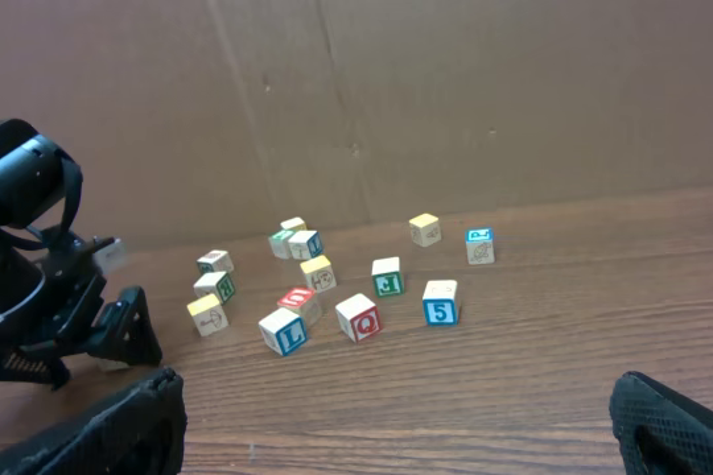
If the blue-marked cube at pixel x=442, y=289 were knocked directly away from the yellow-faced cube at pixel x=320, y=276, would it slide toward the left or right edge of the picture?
Right
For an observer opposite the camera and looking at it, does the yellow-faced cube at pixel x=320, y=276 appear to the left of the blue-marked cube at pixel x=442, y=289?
No
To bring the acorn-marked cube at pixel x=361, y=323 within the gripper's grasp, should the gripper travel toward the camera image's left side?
Yes
